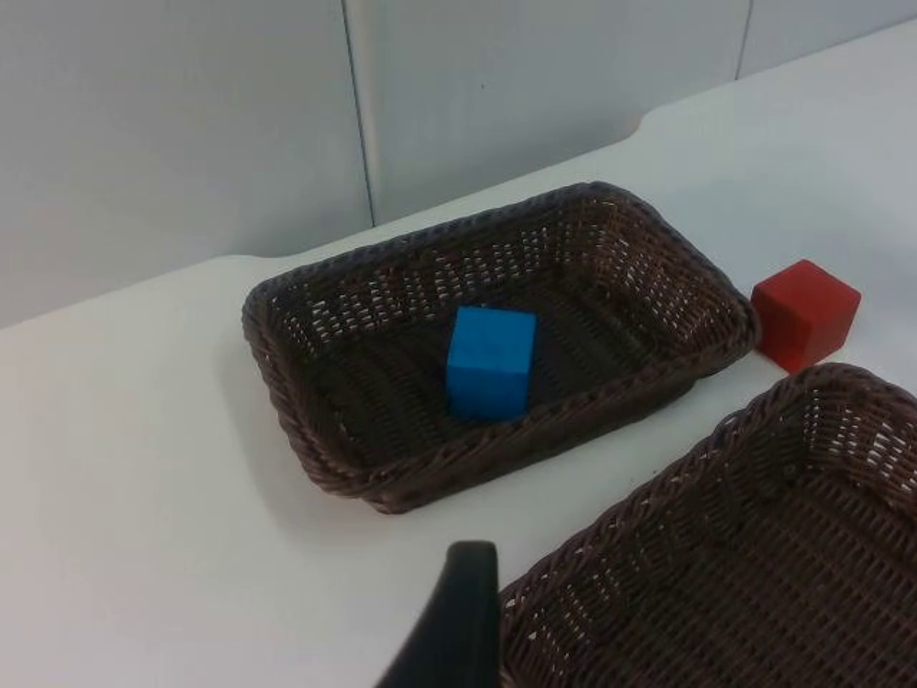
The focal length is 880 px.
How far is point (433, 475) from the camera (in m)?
0.470
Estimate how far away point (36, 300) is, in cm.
64.9
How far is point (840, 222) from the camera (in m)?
0.714
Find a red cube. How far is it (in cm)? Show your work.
Location: (805, 314)
Endpoints: (771, 359), (826, 272)
Apparent size = √((826 - 771)² + (359 - 272)²) = 103 px
Real size ≈ 6.8 cm
Depth = focal length · real size / apparent size = 880 · 6.8 / 103 = 58.1 cm
